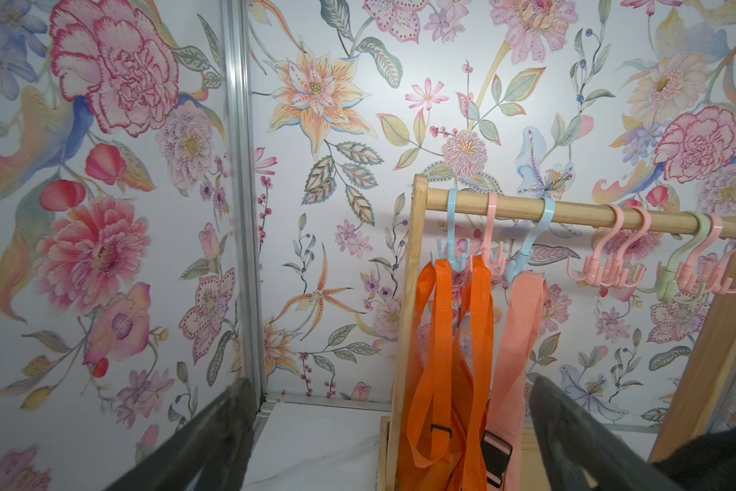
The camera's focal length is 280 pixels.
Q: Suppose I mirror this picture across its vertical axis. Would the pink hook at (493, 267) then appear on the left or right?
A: left
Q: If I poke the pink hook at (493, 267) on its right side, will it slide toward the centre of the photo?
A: yes
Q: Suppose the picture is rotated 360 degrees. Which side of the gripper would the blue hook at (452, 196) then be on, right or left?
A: right
